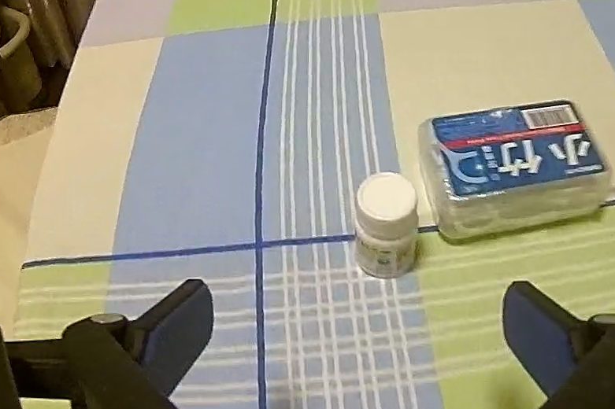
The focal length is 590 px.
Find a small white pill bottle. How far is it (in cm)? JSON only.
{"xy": [386, 219], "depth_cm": 23.1}
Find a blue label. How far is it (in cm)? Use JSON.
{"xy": [530, 145], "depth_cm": 26.8}
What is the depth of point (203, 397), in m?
0.223
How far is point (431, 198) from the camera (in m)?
0.280
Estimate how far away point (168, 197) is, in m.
0.294
